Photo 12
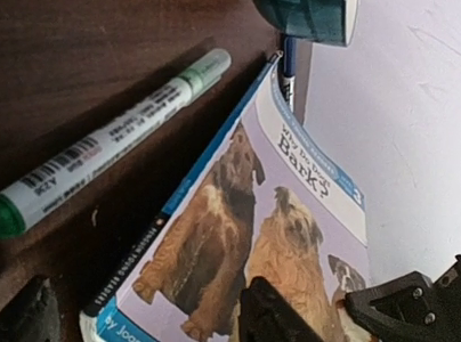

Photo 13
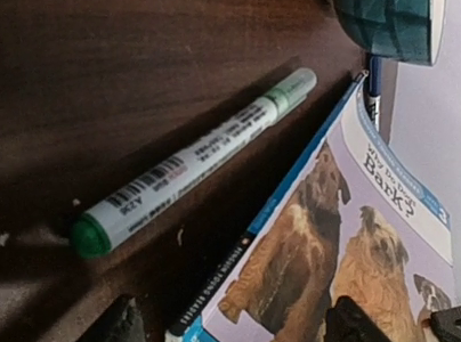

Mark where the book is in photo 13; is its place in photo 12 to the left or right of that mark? left
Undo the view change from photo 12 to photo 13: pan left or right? right
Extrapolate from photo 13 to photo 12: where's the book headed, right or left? left
